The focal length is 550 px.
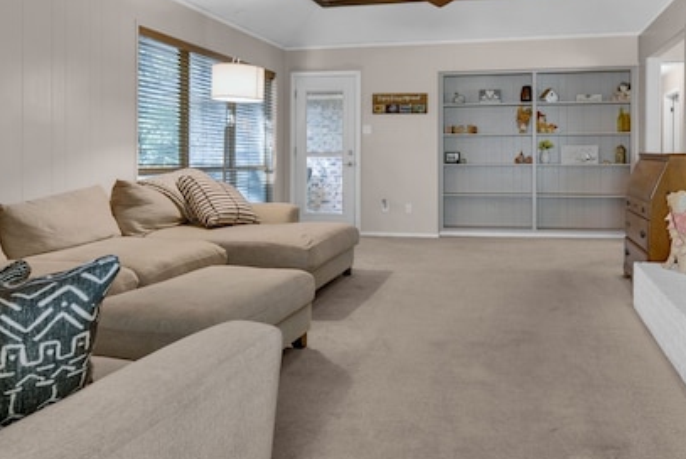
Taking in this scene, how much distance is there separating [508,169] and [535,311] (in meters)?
3.83

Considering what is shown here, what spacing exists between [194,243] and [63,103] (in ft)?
4.77

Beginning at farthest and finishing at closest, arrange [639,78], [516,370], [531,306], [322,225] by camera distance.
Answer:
[639,78] > [322,225] > [531,306] > [516,370]

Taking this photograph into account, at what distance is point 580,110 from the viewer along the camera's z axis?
6.46 metres

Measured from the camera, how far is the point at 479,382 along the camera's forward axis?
240cm

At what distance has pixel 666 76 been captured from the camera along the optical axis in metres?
6.13

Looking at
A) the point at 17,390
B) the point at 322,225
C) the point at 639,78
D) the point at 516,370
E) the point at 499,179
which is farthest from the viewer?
the point at 499,179

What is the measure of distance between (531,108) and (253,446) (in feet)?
19.7

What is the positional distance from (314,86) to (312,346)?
472 cm

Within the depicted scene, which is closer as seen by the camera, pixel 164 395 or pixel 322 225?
pixel 164 395

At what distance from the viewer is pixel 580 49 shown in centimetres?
601

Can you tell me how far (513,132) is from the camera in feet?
21.9

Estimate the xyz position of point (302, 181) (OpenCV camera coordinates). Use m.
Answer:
(-0.49, -0.62, 7.14)

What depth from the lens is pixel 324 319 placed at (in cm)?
340

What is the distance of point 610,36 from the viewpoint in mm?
5880

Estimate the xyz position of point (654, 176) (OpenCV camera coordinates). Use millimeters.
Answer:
(2192, -368, 3636)

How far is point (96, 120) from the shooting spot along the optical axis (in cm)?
423

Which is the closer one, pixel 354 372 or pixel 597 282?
pixel 354 372

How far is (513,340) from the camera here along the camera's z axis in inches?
114

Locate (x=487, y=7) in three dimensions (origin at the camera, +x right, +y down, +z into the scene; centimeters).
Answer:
(153, -235, 556)

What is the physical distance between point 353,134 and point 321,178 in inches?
27.4

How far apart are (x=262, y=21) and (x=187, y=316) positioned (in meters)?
4.53

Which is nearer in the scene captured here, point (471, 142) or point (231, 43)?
point (231, 43)
